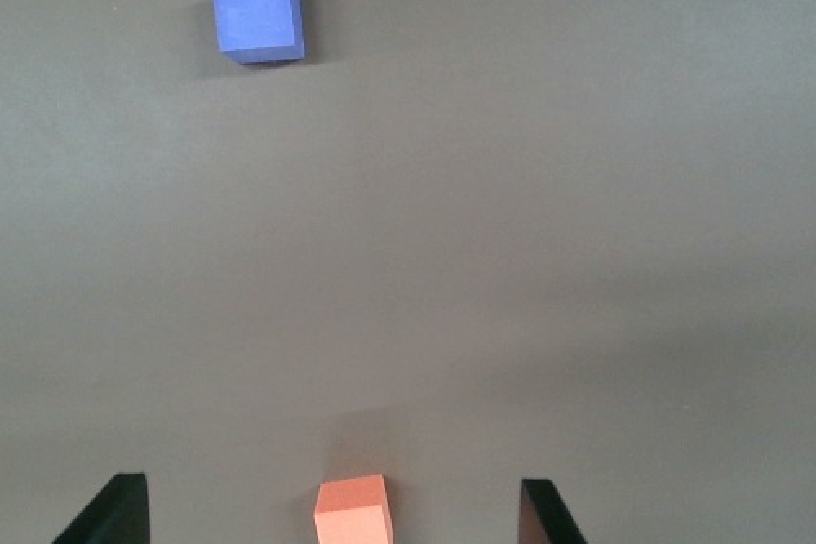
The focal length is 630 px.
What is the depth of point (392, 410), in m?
0.595
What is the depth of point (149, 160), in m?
0.559
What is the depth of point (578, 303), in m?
0.578
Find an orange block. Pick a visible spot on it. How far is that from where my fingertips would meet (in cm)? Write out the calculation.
Where the fingertips would meet: at (339, 490), depth ≈ 16.4 cm
Orange block: at (351, 523), depth ≈ 55.2 cm
Ahead = object depth - fingertip depth = 55.2 - 16.4 = 38.8 cm
Right of the fingertips ≈ -1.5 cm
Down from the fingertips ≈ 17.1 cm
Distance = √(ahead² + right² + down²) = √(38.8² + (-1.5)² + 17.1²) = 42.4 cm
